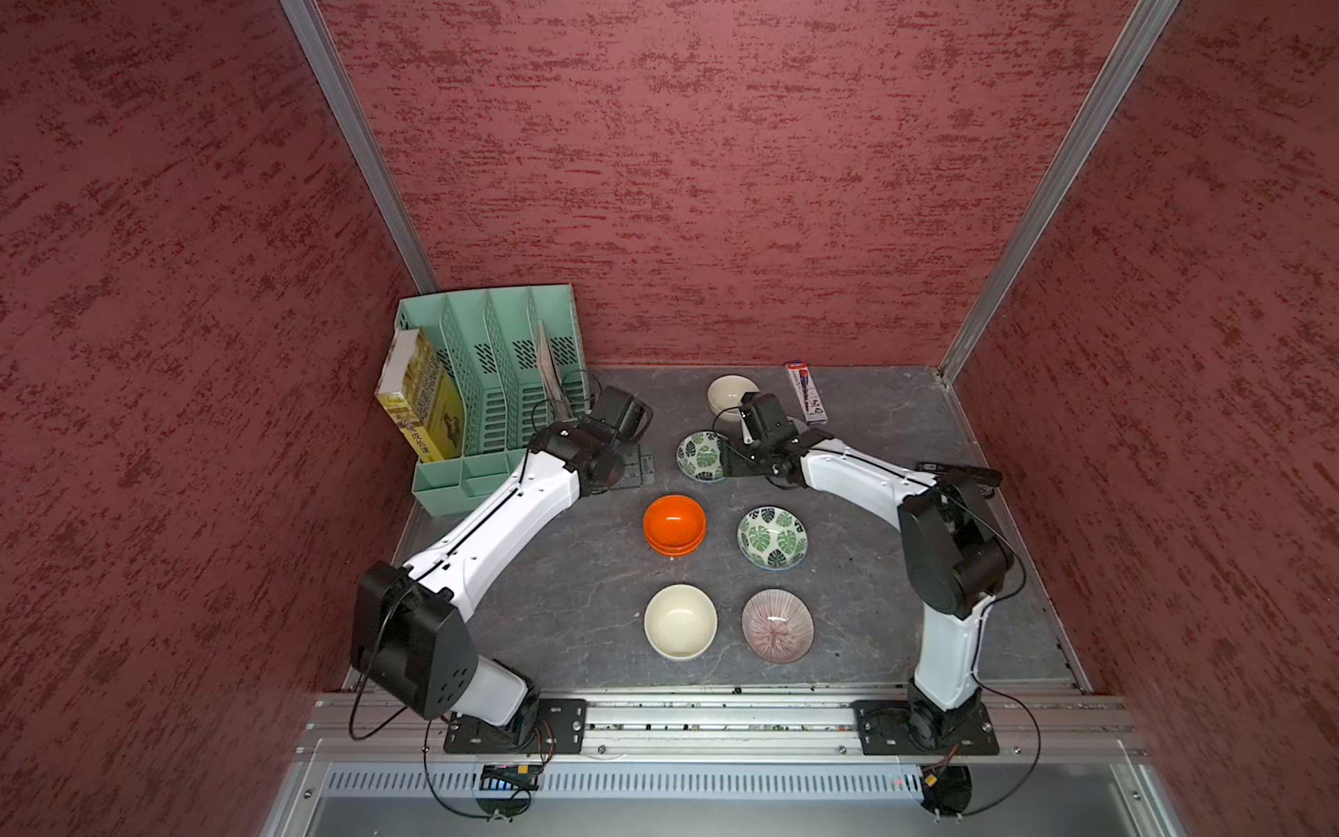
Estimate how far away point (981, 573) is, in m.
0.518
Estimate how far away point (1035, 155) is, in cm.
88.1
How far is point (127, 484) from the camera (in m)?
0.510
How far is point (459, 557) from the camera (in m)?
0.454
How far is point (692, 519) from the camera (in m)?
0.921
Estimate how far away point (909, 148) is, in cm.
86.6
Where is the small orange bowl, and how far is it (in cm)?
(674, 524), 92.4 cm
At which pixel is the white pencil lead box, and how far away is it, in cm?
(800, 376), 120.6 cm
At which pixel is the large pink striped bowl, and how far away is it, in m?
(777, 623), 0.839 m
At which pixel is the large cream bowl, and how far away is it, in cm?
(681, 621), 83.9 cm
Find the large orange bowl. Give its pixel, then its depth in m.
(669, 535), 0.908 m
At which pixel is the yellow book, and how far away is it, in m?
(415, 387), 0.869 m
